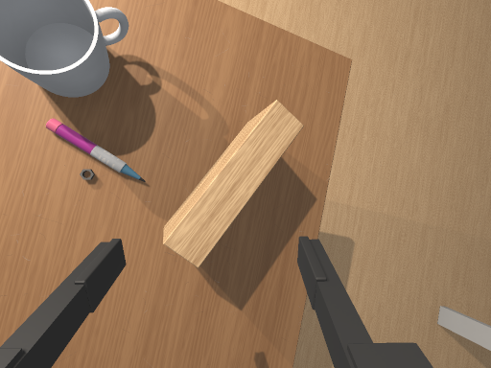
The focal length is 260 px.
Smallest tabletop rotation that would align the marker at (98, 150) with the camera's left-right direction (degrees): 33
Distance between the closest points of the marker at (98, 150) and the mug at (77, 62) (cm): 2.9
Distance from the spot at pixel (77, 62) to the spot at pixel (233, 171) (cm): 17.9
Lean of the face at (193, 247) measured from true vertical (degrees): 90
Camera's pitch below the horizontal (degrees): 73
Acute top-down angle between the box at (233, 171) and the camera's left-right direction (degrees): 52
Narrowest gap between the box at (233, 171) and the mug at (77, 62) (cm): 16.3
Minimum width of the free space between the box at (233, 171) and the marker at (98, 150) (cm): 5.4
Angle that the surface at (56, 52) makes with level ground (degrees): 0
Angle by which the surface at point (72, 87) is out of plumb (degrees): 4
